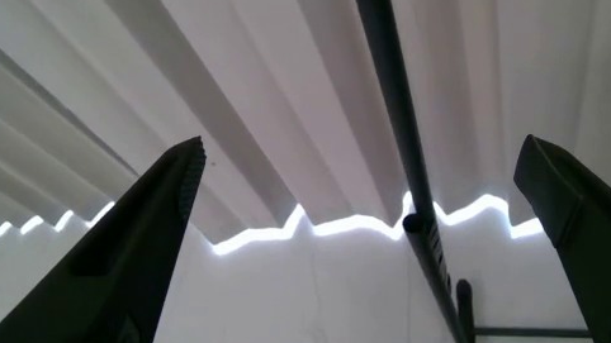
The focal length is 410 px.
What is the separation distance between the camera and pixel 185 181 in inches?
8.09

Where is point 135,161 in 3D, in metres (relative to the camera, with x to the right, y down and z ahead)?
(-0.487, -0.030, 1.205)

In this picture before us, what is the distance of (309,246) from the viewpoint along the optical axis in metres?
1.299

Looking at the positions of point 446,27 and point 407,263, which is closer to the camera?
point 446,27

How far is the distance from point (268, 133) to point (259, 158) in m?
0.129

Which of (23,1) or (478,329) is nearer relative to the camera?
(23,1)

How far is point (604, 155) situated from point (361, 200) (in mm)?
615

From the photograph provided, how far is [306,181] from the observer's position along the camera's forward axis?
1180mm

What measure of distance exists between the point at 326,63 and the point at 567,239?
680 millimetres

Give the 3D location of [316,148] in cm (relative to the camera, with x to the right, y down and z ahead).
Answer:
(2.8, -5.9, 104.9)

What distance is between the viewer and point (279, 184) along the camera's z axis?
1249mm

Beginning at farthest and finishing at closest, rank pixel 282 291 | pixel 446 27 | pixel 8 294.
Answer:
1. pixel 8 294
2. pixel 282 291
3. pixel 446 27

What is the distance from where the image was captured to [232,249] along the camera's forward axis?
54.66 inches

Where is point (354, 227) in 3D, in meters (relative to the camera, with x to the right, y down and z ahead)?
(0.151, 0.171, 1.276)

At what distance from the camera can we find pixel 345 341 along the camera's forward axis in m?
1.127

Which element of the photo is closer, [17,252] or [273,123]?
[273,123]

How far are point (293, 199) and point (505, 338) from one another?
703mm

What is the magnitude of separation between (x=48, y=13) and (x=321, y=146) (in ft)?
2.046

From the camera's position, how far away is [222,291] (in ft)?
4.365

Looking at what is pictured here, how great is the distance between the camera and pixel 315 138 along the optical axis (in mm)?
1011

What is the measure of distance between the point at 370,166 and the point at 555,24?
52.0 centimetres

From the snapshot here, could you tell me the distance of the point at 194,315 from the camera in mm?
1324

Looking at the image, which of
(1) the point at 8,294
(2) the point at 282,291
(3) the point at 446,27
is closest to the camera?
(3) the point at 446,27
